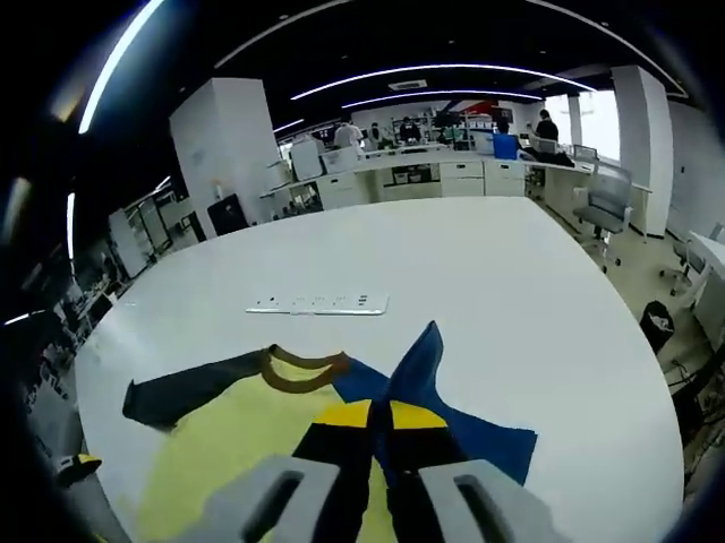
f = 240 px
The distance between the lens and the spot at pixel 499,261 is 411 mm.
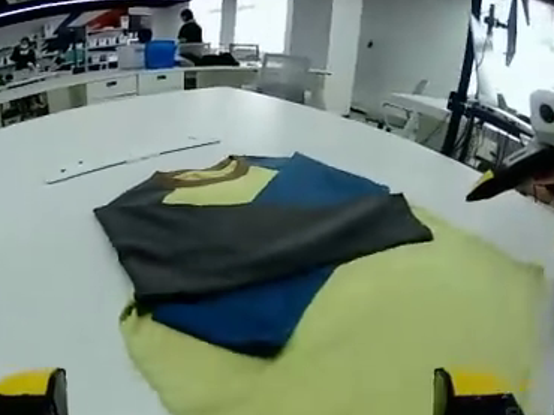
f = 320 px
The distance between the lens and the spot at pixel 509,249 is 326 mm.
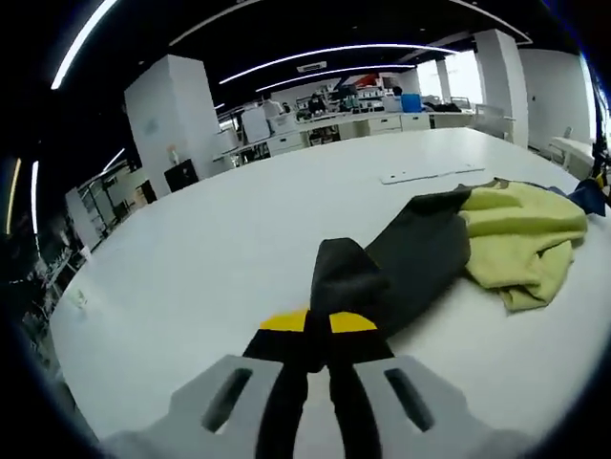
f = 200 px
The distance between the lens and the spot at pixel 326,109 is 4724 mm.
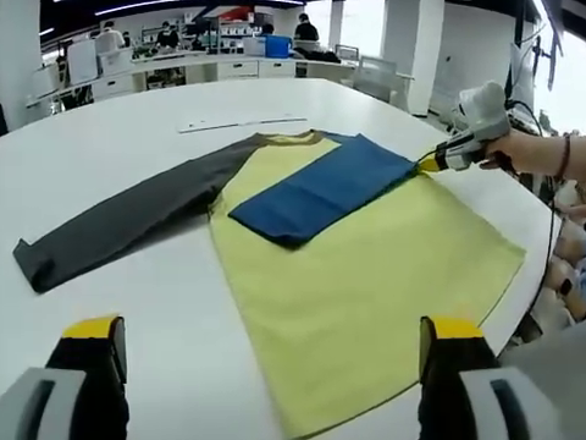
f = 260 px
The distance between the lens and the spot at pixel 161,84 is 3845 mm.
